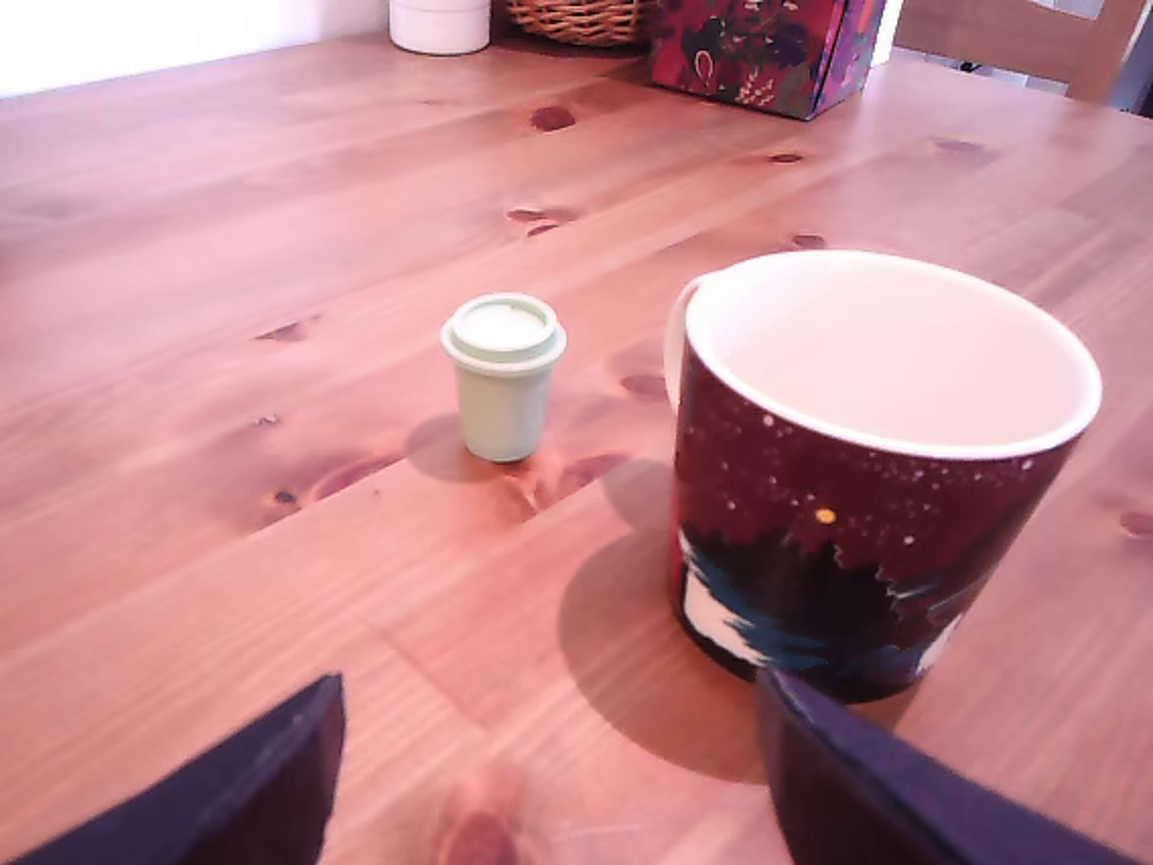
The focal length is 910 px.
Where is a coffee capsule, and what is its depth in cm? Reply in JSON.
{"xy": [504, 378], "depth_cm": 25.9}
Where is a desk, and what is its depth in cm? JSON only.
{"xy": [161, 303], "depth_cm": 35.4}
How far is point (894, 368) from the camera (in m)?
0.228
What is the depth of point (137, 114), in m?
0.516
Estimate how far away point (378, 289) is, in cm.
36.9
